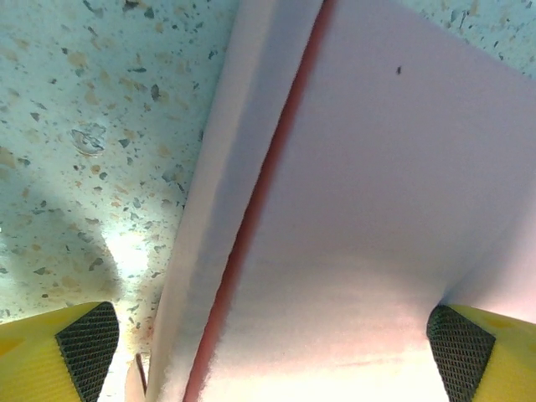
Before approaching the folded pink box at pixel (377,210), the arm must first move 0.029 m right and 0.029 m up.
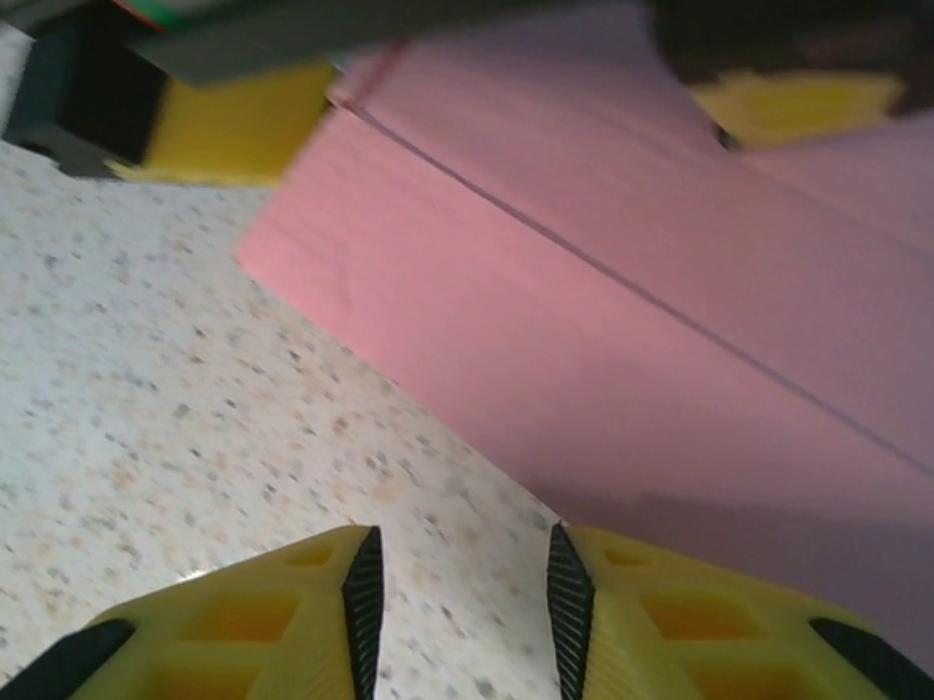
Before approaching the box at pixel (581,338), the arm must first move 0.020 m right and 0.022 m up.
